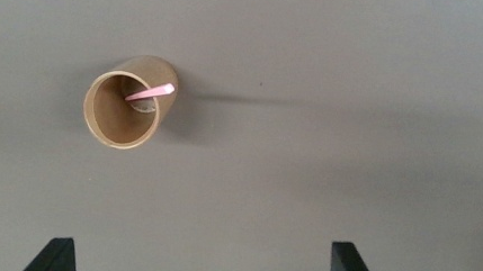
How far must you still advance to be level with the cup?
Answer: 13.2in
Can you confirm the cup lies to the right of the end effector? Yes or no?
Answer: no
